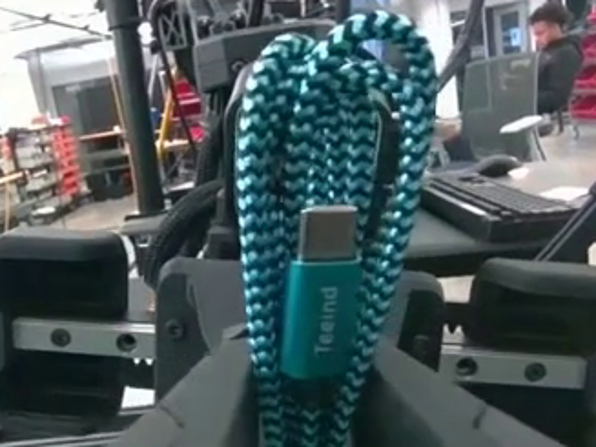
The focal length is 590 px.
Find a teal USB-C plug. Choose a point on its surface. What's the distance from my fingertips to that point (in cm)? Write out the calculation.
Where the fingertips would meet: pixel (306, 355), depth ≈ 11.0 cm
Teal USB-C plug: pixel (325, 274), depth ≈ 8.2 cm
Ahead = object depth - fingertip depth = 8.2 - 11.0 = -2.8 cm
Right of the fingertips ≈ 0.0 cm
Down from the fingertips ≈ -1.6 cm
Straight-line distance = √(ahead² + right² + down²) = √((-2.8)² + 0.0² + (-1.6)²) = 3.2 cm
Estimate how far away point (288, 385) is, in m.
0.090
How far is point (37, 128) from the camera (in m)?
5.231
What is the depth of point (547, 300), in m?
0.160
